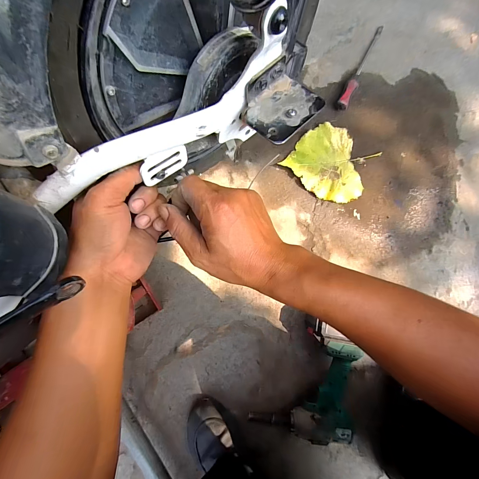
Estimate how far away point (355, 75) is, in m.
0.643
